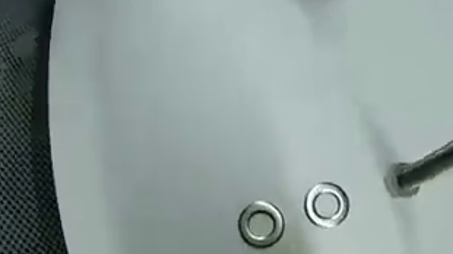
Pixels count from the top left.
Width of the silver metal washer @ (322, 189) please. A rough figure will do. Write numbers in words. two centimetres
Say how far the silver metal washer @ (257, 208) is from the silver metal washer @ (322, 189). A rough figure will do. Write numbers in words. three centimetres
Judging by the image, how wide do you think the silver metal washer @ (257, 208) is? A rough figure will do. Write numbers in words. two centimetres
